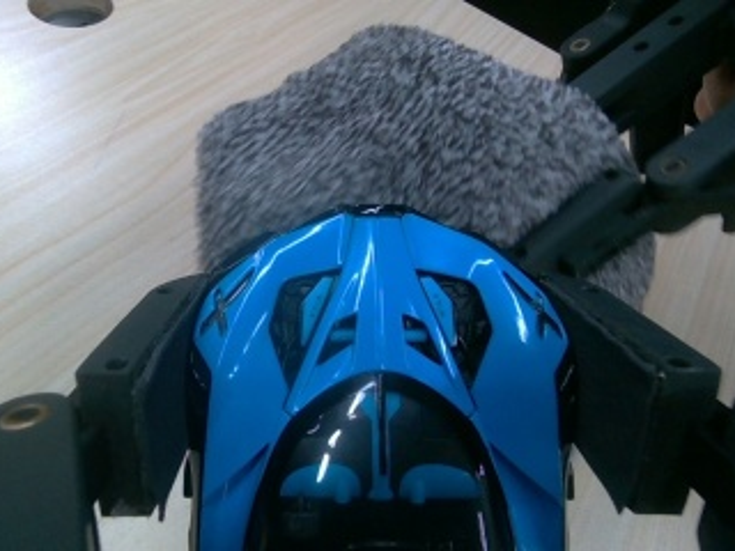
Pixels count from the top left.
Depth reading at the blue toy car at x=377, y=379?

7.1 centimeters

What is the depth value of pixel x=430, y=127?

11.4 centimeters

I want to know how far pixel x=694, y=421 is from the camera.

6.9 centimeters

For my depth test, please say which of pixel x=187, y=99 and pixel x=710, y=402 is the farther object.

pixel x=187, y=99

